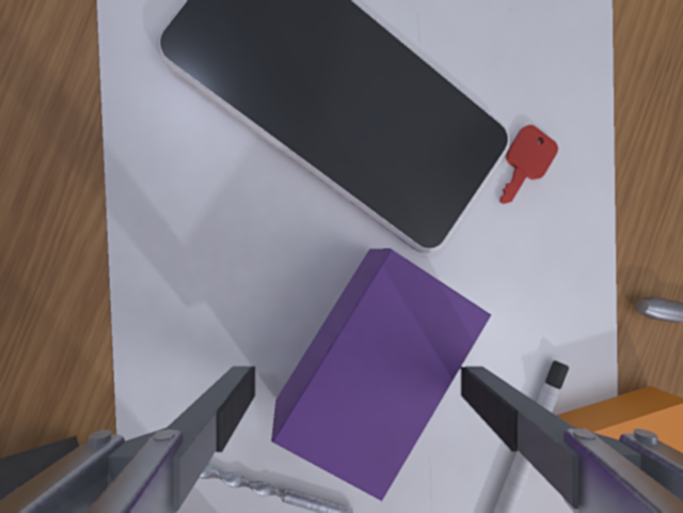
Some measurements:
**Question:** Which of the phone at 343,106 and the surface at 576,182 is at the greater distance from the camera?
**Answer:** surface at 576,182

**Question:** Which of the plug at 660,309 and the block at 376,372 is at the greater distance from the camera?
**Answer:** plug

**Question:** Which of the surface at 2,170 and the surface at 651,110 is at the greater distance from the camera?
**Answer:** surface at 651,110

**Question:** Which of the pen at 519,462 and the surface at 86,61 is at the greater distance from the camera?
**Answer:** pen at 519,462

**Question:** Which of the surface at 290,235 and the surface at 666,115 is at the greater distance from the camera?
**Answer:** surface at 666,115

